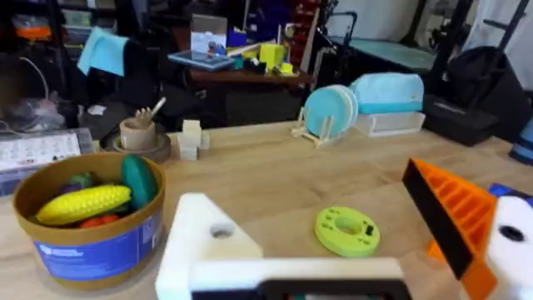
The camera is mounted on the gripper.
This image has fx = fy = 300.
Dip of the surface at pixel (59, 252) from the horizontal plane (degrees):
83 deg
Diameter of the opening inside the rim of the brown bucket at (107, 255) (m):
0.134 meters
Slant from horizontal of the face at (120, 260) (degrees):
84 deg
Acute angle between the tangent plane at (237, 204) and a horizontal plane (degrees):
0 deg
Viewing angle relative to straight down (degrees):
64 deg
